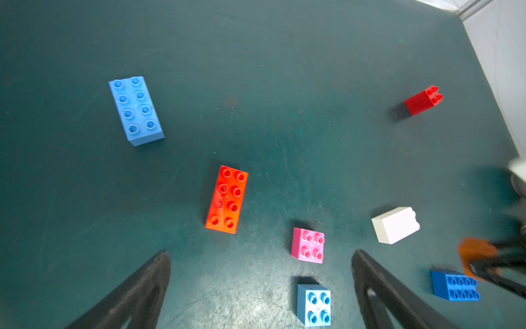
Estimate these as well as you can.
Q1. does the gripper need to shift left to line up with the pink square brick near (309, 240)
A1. no

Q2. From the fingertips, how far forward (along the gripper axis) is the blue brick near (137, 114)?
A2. 12.7 centimetres

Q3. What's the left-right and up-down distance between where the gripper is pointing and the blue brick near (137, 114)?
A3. 12.7 centimetres to the left / 4.2 centimetres up

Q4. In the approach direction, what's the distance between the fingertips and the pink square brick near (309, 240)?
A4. 8.6 centimetres

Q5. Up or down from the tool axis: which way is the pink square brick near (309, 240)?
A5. down

